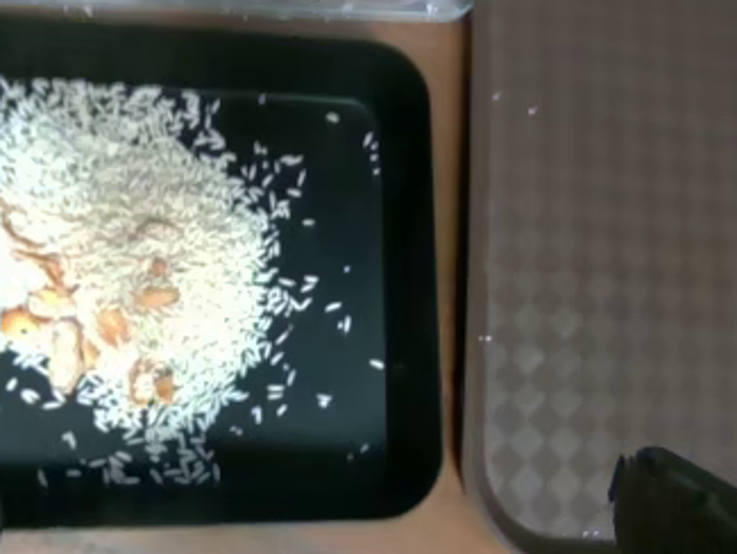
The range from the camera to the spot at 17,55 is 11.3 in.
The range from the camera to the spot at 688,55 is 15.1 in.
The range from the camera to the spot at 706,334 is 14.2 in.
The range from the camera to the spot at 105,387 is 11.2 in.
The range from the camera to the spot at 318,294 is 12.4 in.
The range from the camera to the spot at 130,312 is 11.3 in.
